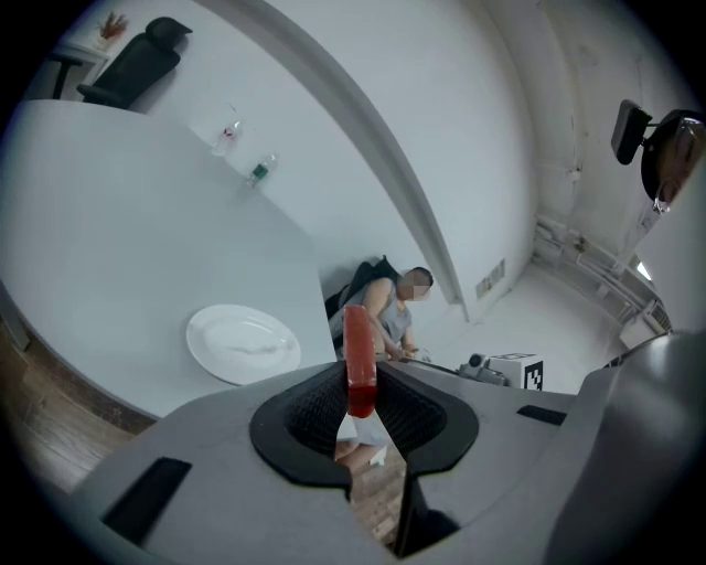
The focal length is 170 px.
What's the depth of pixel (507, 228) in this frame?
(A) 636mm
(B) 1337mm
(B) 1337mm
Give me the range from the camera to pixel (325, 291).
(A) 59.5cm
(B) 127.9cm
(B) 127.9cm
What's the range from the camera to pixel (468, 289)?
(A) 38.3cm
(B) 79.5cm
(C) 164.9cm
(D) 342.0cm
(C) 164.9cm
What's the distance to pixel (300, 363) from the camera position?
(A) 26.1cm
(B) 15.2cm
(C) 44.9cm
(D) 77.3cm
(A) 26.1cm
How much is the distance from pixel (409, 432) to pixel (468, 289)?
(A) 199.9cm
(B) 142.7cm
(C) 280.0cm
(A) 199.9cm
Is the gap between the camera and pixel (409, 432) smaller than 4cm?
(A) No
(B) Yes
(A) No
